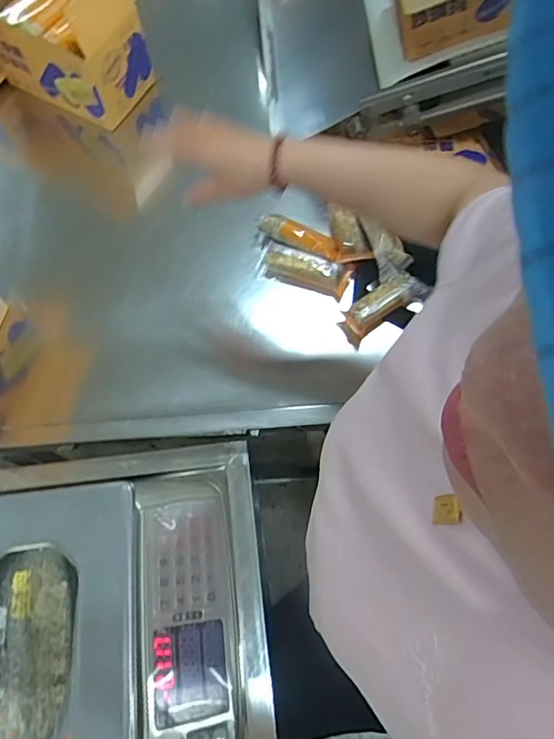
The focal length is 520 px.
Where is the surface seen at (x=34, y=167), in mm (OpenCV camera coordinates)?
(-463, -386, 988)

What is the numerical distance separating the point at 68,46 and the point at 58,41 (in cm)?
1.4

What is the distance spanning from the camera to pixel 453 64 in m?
0.659

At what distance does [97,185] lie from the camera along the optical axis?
3.102 ft

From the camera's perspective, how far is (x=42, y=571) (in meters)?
0.574

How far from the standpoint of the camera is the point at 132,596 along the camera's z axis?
574 millimetres

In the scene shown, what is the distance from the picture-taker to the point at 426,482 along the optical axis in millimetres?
280

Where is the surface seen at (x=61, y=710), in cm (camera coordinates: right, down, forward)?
(-21.7, 34.3, 52.2)

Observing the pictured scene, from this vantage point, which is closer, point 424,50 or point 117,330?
point 424,50

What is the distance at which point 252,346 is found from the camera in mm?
768

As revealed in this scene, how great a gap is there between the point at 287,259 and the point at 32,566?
494 millimetres

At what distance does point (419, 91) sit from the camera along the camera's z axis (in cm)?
68.1

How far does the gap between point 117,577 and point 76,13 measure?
2.431 feet

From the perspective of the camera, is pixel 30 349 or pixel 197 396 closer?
pixel 197 396

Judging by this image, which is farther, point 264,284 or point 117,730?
point 264,284

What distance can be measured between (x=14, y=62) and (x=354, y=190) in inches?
26.91

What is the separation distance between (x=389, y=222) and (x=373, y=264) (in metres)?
0.200

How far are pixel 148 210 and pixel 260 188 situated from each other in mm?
495

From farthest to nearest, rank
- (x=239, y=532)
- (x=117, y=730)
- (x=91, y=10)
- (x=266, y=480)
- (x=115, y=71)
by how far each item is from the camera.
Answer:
(x=266, y=480) → (x=115, y=71) → (x=91, y=10) → (x=239, y=532) → (x=117, y=730)

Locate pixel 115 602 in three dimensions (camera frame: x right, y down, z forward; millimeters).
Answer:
(-176, 254, 564)

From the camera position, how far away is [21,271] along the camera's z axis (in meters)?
0.961

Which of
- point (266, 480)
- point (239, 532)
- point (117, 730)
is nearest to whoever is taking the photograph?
point (117, 730)

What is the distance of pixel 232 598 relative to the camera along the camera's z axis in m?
0.631
